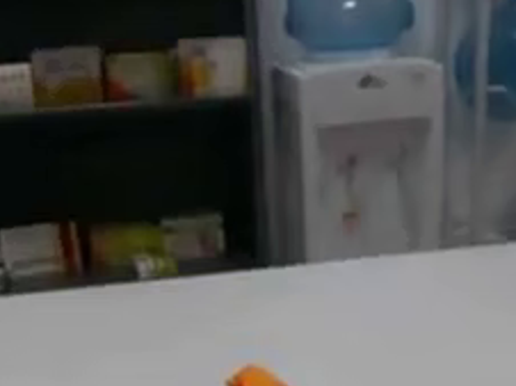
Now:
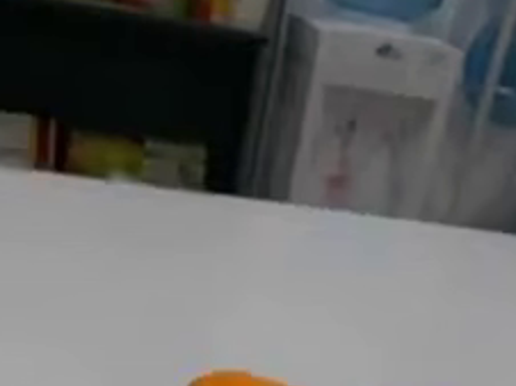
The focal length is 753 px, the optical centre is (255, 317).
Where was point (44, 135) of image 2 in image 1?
[67, 239]
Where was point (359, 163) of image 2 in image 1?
[368, 195]
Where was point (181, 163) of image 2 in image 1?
[200, 232]
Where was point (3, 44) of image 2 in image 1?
[12, 165]
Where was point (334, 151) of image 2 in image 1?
[341, 190]
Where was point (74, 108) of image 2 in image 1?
[90, 207]
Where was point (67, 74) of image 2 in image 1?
[76, 177]
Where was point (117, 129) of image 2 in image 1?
[134, 216]
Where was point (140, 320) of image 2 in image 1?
out of view
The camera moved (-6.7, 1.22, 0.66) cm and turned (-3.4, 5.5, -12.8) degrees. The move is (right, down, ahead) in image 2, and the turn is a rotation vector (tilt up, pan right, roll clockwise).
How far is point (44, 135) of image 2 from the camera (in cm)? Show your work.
Same point in image 1: (67, 239)
Lens distortion: small
With the camera's turn undone = (67, 239) rotated by (3.4, -5.5, 12.8) degrees = (15, 141)
Shift in x = 15 − 44 = -29 px
Pixels from centre = 15 − 255 = -240 px
Depth = (focal length × move right − pixels from centre × move ahead) / shift = (753 × (-6.7) − (-240) × 0.66) / (-29) = (-5045.1 − (-158.4)) / (-29) = -4886.7 / (-29) = 168.5 cm
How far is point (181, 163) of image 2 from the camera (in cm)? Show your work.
Same point in image 1: (200, 232)
Lens distortion: small
With the camera's turn undone = (200, 232) rotated by (3.4, -5.5, 12.8) degrees = (152, 167)
Shift in x = 152 − 181 = -29 px
Pixels from centre = 152 − 255 = -103 px
Depth = (focal length × move right − pixels from centre × move ahead) / shift = (753 × (-6.7) − (-103) × 0.66) / (-29) = (-5045.1 − (-67.98)) / (-29) = -4977.12 / (-29) = 171.6 cm
